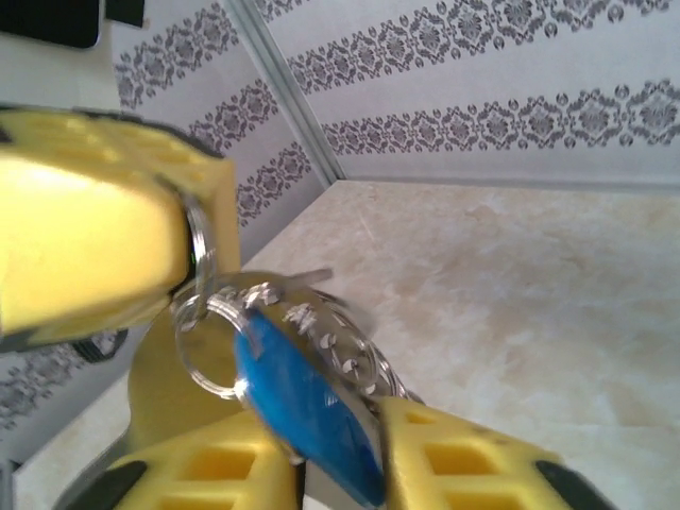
(1) Q: distance between the surface at [218, 166] and the small blue-headed silver key at [303, 409]?
Solution: 0.062 metres
(2) camera-to-surface at [308, 189] minus camera-to-surface at [19, 179]?
Solution: 0.803 metres
(3) What distance separates the small blue-headed silver key at [303, 409] from the camera?
Solution: 0.068 metres
(4) Camera distance of the surface at [218, 166]?
Solution: 0.102 metres
(5) In this image, which is closer: the surface at [286, 309] or the surface at [321, 249]?
Solution: The surface at [286, 309]
(6) For my depth test, please say which of the surface at [462, 476] and the surface at [592, 352] is the farther object.
Solution: The surface at [592, 352]
(7) Determine the distance from the surface at [462, 476] to the surface at [321, 249].
Solution: 0.614 metres
(8) Please determine how far apart the surface at [286, 309] and the surface at [19, 179] are.
Solution: 0.051 metres
